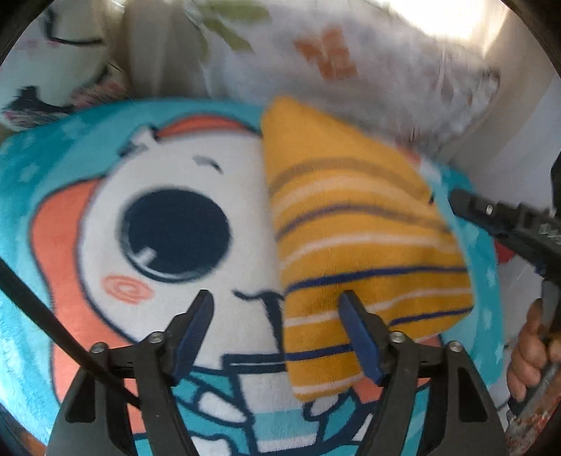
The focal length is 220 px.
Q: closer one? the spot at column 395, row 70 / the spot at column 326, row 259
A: The spot at column 326, row 259
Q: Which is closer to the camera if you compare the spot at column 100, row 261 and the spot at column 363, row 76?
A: The spot at column 100, row 261
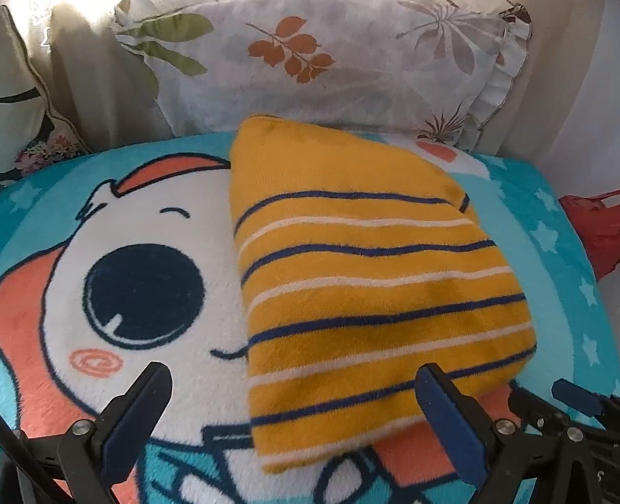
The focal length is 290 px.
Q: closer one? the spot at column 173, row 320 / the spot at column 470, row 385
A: The spot at column 470, row 385
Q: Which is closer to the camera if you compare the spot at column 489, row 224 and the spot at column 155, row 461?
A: The spot at column 155, row 461
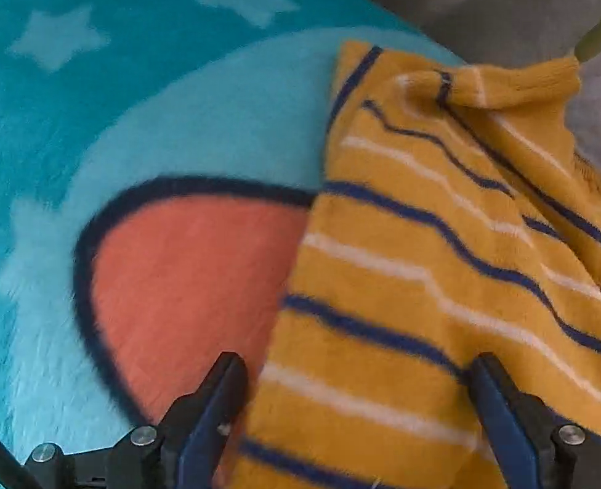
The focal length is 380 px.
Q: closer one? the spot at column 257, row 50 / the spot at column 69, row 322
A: The spot at column 69, row 322
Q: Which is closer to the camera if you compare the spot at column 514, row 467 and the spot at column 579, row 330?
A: The spot at column 514, row 467
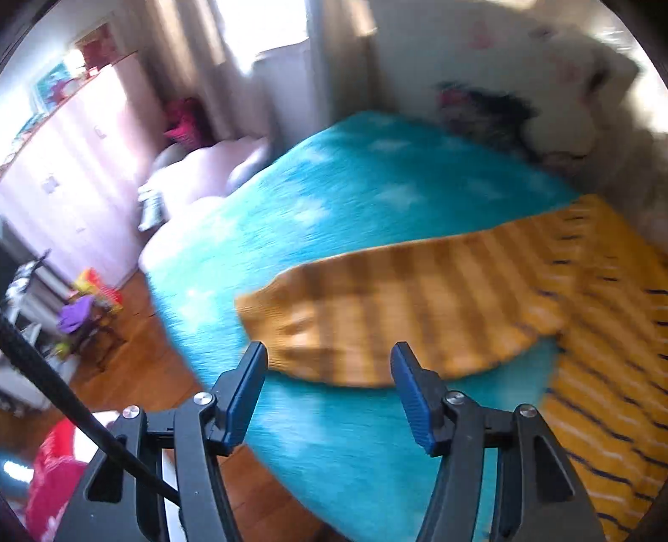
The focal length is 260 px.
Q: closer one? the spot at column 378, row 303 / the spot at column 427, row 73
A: The spot at column 378, row 303
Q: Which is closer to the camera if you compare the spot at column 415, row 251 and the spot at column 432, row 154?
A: The spot at column 415, row 251
